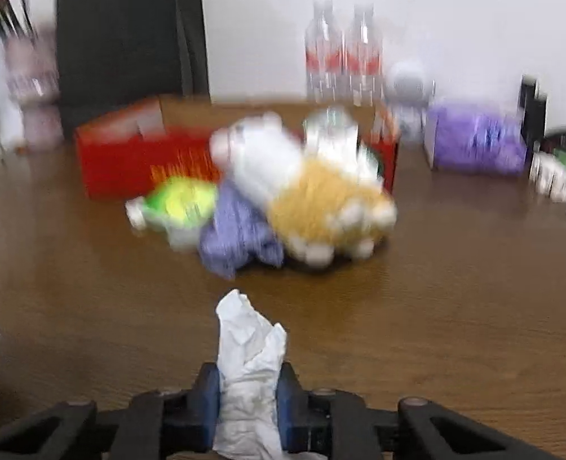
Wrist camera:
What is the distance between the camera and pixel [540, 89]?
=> About 63.1 cm.
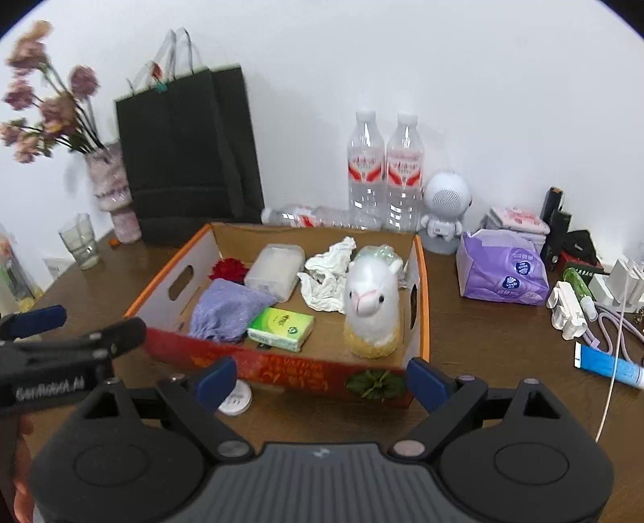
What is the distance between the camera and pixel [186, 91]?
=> About 35.6 cm.
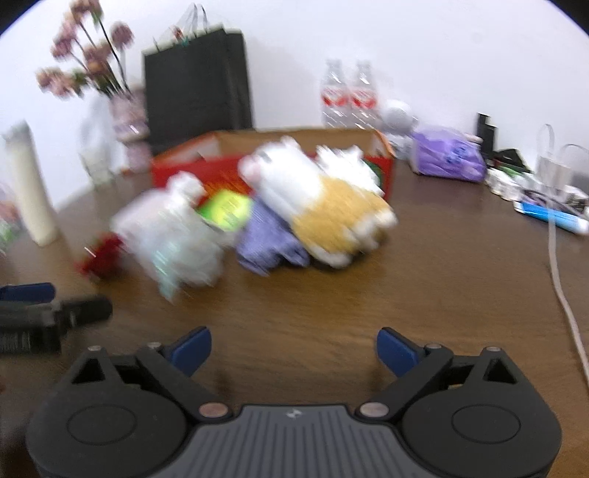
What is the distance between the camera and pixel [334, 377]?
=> About 15.2 cm.
